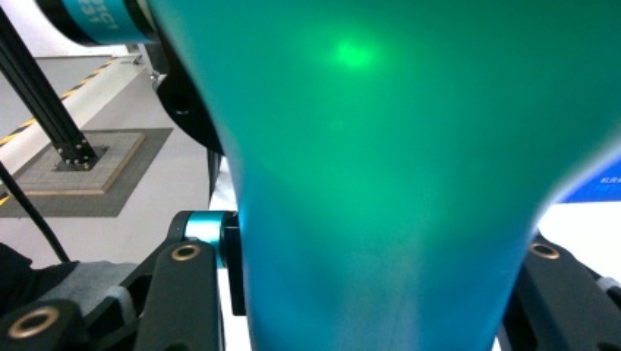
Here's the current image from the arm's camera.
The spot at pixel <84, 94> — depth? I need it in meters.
2.114 m
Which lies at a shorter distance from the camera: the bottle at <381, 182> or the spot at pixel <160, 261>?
The bottle at <381, 182>
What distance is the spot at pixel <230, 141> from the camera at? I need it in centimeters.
5.5 cm
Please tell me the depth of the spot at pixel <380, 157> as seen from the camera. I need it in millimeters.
46 mm
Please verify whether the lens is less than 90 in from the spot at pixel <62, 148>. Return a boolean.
True
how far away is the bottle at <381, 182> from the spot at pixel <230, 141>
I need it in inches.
1.0 in
